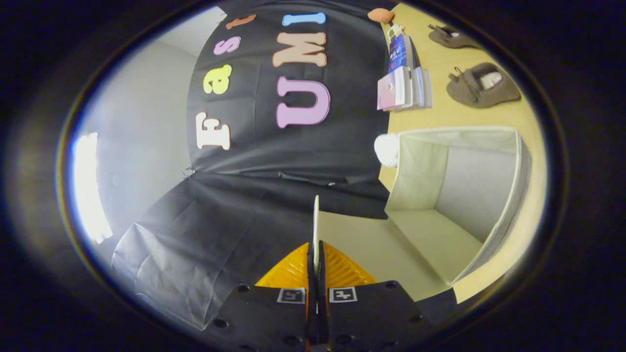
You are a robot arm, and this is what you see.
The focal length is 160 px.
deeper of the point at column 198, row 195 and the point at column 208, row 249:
point at column 198, row 195
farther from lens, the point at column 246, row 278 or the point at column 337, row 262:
point at column 246, row 278
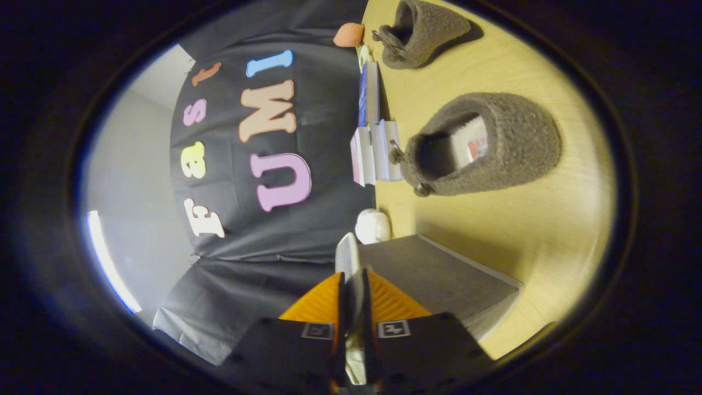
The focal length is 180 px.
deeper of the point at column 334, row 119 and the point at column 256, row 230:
point at column 256, row 230
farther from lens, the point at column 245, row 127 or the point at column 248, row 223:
point at column 248, row 223
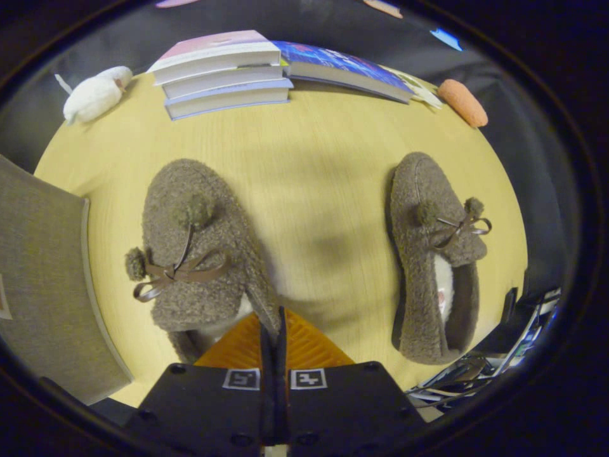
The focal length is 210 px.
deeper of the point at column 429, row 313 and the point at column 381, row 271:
point at column 381, row 271
